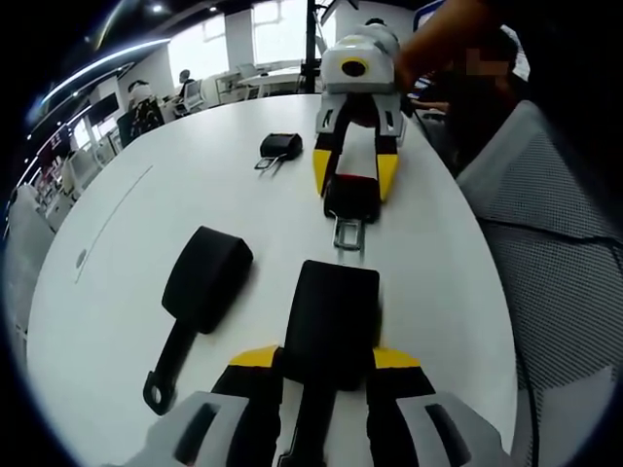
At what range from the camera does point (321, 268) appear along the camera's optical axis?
126mm

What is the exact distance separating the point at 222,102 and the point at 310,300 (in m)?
4.761

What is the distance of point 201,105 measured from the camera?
2695 millimetres

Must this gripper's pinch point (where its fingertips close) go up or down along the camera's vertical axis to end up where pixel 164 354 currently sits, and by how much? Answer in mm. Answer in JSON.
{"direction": "down", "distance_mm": 20}

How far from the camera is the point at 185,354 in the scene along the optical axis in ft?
0.369

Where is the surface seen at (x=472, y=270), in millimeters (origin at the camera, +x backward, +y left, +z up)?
(-153, -142, -21)

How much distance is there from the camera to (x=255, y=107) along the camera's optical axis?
46.9 centimetres

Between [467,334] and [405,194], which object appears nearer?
[467,334]

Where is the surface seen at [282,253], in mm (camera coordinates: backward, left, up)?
(-164, 30, -4)

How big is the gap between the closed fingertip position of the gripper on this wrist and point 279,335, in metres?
0.032

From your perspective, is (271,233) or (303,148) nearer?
(271,233)

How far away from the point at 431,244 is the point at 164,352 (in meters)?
0.240

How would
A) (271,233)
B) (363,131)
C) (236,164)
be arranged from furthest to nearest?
(363,131) → (236,164) → (271,233)

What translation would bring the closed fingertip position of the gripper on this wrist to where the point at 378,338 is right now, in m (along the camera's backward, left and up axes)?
(-0.009, -0.036, -0.002)

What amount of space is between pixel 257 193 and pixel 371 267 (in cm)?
14.1

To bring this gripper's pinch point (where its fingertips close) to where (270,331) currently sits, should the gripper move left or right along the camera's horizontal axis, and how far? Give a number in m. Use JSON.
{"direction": "left", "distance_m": 0.037}

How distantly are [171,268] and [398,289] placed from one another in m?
0.197

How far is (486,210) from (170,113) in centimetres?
413.8

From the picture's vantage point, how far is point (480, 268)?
15.4 centimetres

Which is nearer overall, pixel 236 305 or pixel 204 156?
pixel 236 305

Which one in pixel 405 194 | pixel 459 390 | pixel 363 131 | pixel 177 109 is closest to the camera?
pixel 459 390

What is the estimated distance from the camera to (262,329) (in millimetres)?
129

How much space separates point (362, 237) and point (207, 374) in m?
0.163

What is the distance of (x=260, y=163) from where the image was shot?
24.5 centimetres

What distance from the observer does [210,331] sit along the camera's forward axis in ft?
0.409

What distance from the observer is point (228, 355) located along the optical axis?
11.6cm

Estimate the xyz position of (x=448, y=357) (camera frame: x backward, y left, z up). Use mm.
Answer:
(-112, -93, -79)
